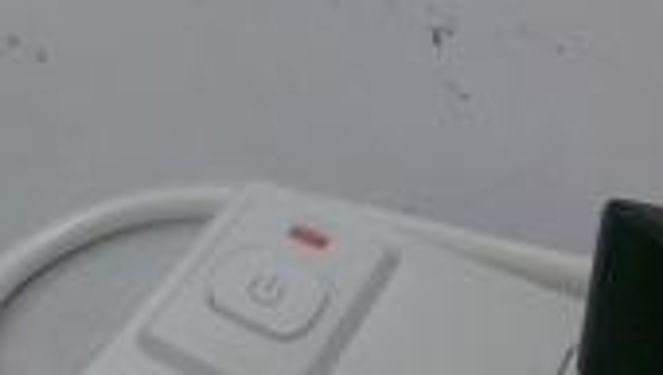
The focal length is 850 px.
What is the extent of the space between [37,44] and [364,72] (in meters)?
0.091

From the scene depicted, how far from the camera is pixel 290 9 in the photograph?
0.236 meters

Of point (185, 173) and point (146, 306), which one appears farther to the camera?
point (185, 173)

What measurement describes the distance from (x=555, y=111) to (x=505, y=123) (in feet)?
0.040

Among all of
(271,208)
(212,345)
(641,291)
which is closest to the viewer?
(641,291)

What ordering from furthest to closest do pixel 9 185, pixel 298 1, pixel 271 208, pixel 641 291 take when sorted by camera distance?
pixel 298 1 > pixel 9 185 > pixel 271 208 > pixel 641 291

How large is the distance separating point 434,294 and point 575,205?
0.197ft

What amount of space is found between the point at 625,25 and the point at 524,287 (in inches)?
4.46

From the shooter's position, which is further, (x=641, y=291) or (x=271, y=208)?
(x=271, y=208)

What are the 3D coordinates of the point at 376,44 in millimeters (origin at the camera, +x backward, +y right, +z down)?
(-224, 10, -37)

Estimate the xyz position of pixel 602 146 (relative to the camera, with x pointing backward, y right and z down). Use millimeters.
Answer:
(-198, 57, -9)

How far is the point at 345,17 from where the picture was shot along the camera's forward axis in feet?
0.764

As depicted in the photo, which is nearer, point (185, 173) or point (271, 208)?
point (271, 208)

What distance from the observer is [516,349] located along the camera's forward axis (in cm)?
13.1

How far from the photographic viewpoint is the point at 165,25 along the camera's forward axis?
0.233m

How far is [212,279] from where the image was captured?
5.36 inches

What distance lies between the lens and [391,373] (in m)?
0.128

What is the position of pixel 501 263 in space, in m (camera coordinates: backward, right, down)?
(-0.161, 0.029, 0.014)

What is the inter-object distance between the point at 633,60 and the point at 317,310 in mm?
123

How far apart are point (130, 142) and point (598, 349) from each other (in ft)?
0.417

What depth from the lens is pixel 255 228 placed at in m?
0.145

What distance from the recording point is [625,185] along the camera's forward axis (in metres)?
0.190

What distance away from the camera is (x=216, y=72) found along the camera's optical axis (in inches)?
8.57
